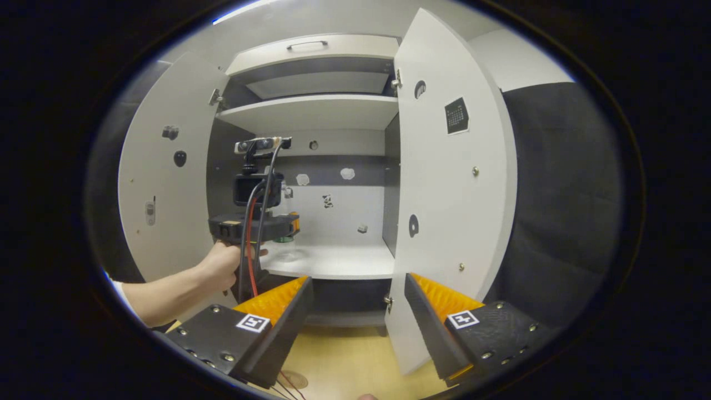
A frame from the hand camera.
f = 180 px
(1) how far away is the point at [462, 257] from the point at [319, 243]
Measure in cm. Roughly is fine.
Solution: 49cm
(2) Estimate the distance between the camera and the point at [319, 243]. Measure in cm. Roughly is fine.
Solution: 58cm
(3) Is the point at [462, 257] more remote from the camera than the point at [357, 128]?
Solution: No
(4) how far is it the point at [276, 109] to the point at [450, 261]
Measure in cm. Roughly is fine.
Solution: 52cm
